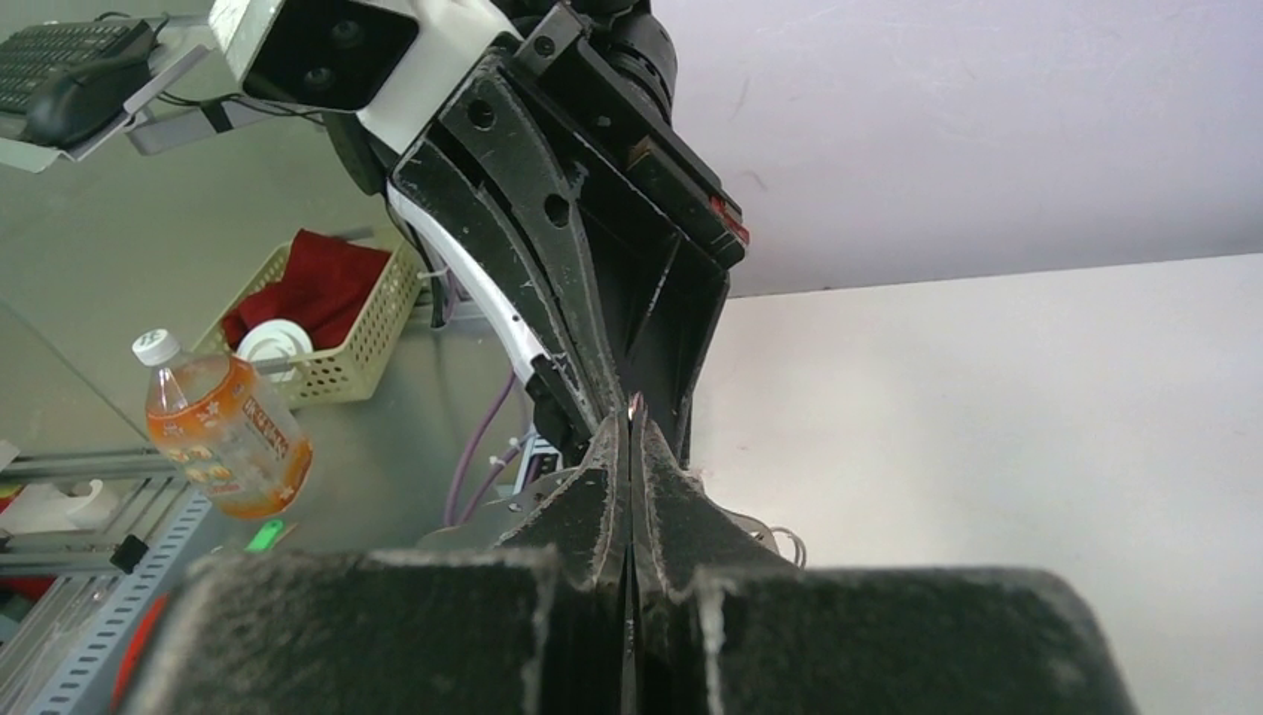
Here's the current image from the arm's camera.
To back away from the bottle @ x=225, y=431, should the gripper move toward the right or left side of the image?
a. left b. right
b.
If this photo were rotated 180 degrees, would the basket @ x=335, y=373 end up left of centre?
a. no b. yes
a.
